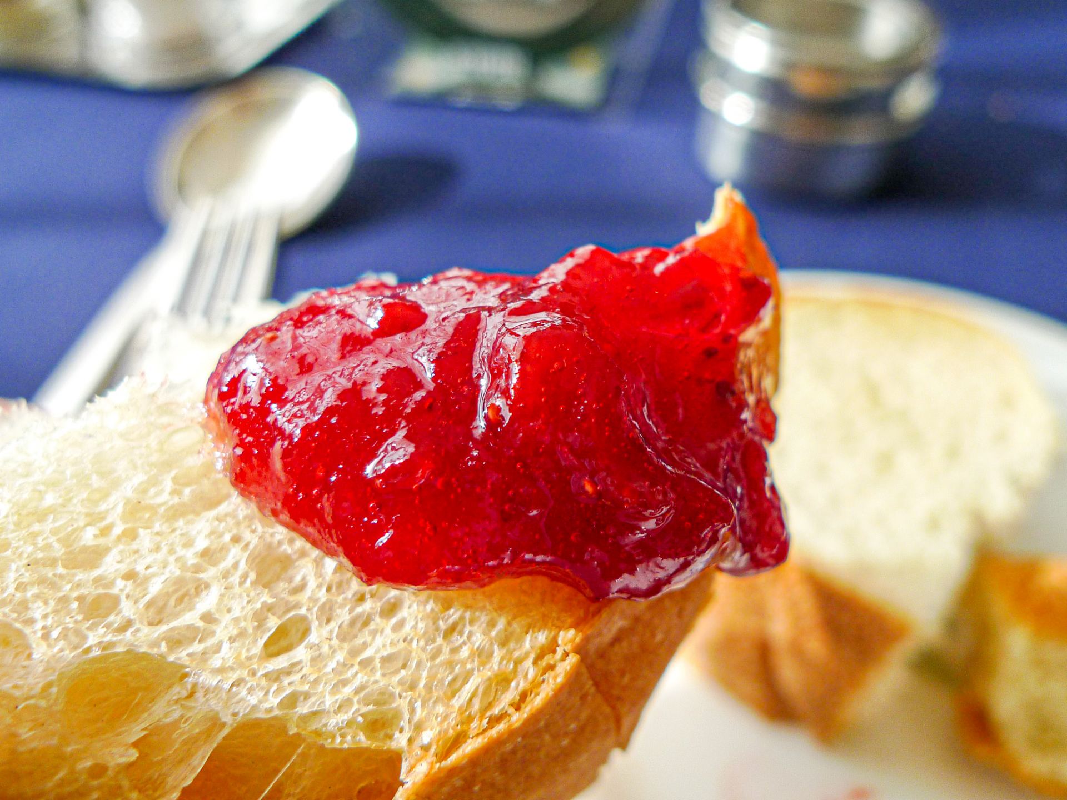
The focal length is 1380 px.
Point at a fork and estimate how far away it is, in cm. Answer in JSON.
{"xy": [168, 287], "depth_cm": 22.1}
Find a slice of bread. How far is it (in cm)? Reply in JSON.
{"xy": [874, 498], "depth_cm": 20.2}
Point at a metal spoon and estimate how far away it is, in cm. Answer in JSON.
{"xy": [222, 192], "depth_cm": 25.7}
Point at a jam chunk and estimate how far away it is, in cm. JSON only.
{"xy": [518, 421], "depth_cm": 12.3}
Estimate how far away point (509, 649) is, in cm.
12.8
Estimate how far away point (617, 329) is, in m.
0.13
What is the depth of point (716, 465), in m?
0.13
